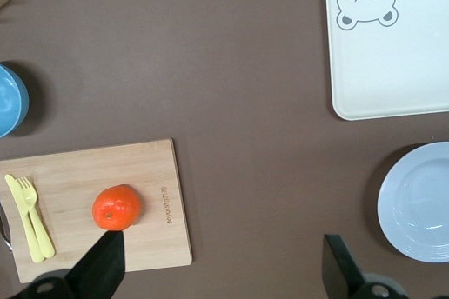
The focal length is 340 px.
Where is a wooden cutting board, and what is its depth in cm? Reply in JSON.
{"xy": [67, 178], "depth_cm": 60.4}
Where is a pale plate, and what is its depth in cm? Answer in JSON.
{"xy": [443, 197], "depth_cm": 60.6}
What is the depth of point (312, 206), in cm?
62.0
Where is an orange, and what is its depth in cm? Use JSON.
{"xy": [116, 208], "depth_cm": 55.1}
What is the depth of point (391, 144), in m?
0.60
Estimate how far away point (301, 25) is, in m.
0.58
